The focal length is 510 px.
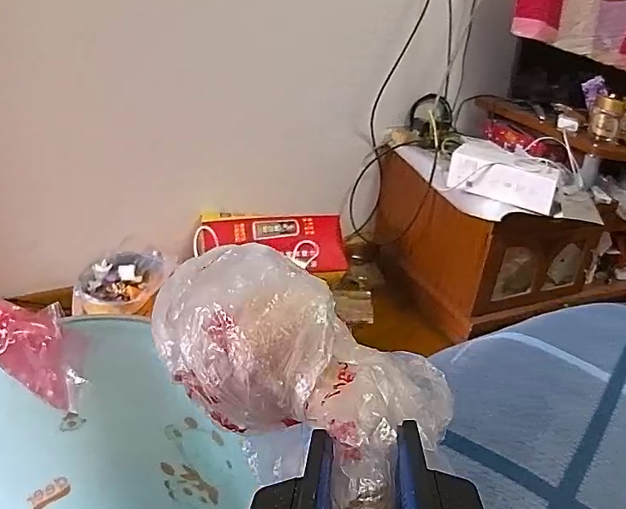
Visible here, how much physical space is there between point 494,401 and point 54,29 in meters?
1.179

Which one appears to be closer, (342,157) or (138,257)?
(138,257)

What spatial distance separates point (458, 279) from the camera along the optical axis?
122.1 centimetres

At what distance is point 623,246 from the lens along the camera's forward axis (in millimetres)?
1405

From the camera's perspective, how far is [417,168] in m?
1.294

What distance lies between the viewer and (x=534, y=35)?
1211mm

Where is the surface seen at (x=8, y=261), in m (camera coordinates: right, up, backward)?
(-0.795, 0.003, -1.174)

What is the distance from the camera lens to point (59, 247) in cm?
122.0

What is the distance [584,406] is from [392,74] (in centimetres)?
125.9

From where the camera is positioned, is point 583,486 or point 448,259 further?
point 448,259

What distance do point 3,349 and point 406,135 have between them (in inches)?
51.88

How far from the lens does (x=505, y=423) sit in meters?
0.231

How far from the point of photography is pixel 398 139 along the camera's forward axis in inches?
54.92

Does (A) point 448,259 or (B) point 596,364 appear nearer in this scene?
(B) point 596,364

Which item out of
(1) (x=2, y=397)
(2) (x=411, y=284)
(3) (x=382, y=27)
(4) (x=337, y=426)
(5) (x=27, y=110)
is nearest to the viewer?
(4) (x=337, y=426)

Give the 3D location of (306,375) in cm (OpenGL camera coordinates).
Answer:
(-0.2, -2.8, -11.9)

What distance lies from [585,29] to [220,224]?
118.0 centimetres

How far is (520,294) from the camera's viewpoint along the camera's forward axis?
4.086ft

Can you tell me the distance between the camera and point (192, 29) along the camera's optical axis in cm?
112.3

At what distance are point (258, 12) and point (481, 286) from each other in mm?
857

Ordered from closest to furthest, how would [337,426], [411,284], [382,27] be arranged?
[337,426]
[382,27]
[411,284]

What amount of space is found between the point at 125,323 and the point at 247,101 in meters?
1.048

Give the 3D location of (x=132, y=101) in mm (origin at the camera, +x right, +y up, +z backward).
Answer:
(-434, 372, -1147)
